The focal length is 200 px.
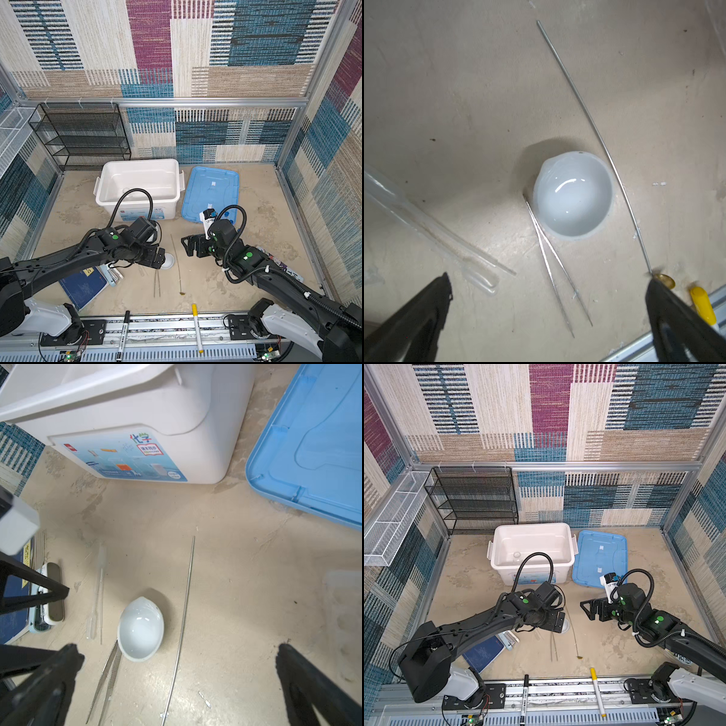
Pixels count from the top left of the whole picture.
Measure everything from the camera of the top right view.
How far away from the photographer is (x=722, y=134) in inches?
7.93

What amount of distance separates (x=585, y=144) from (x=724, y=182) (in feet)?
0.531

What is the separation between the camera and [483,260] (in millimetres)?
172

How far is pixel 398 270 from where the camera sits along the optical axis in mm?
160

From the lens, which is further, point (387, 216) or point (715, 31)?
point (715, 31)

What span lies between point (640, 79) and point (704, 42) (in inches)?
2.86

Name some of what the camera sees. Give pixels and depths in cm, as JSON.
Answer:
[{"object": "small white dish", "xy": [572, 195], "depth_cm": 16.5}, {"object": "long thin spoon", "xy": [596, 131], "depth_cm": 17.3}]

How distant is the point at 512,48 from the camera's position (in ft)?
0.491

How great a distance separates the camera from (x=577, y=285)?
195 millimetres

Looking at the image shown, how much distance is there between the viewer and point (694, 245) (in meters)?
0.217

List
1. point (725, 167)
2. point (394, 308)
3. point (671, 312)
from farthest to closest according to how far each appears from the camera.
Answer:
1. point (725, 167)
2. point (394, 308)
3. point (671, 312)

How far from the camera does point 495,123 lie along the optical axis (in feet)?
0.512

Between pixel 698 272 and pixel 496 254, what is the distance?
21.9 centimetres

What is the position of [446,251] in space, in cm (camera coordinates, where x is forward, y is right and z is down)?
(16.4, -7.8, 5.2)

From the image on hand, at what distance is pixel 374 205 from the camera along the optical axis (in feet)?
0.489

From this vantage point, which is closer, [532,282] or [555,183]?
[555,183]

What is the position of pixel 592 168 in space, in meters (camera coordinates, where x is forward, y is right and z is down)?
(0.158, 0.037, -0.009)

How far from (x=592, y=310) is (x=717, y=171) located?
18.5 centimetres
